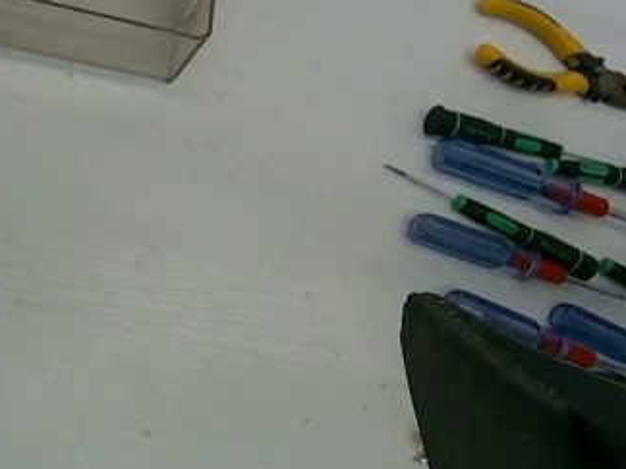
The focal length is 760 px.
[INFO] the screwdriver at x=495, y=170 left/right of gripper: right
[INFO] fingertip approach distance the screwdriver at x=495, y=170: 9 inches
